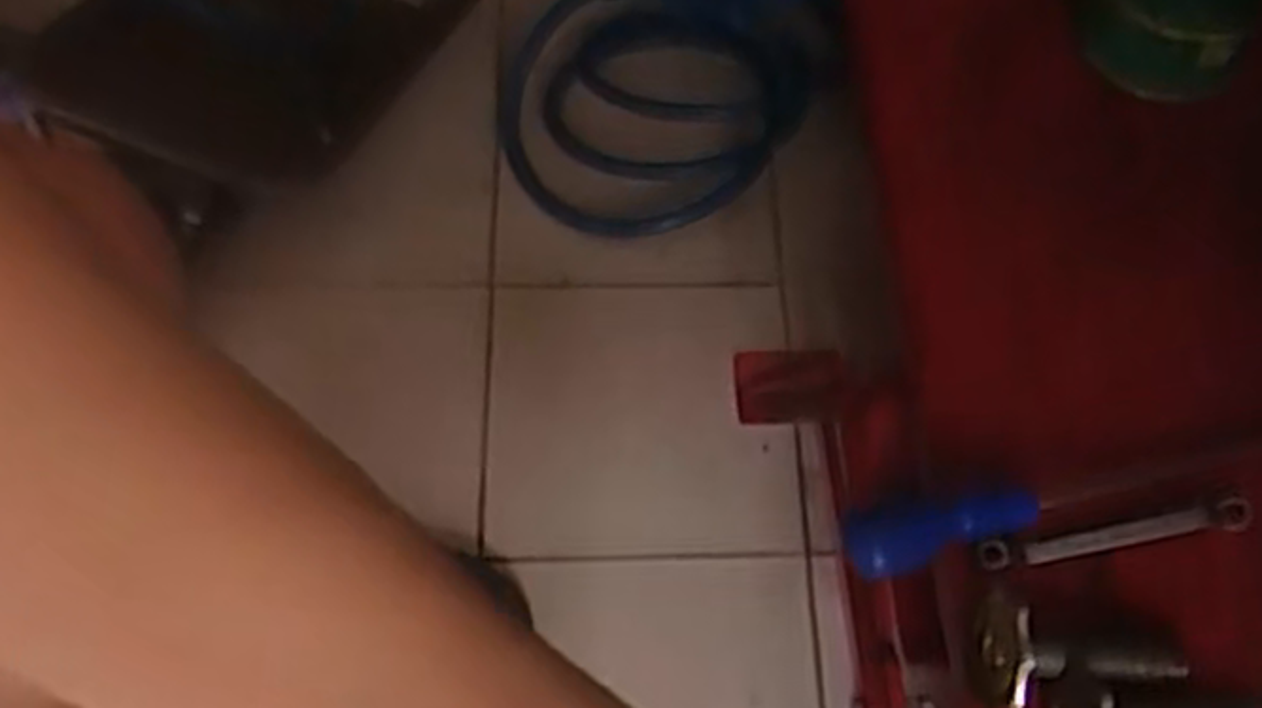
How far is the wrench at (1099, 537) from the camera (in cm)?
64.5
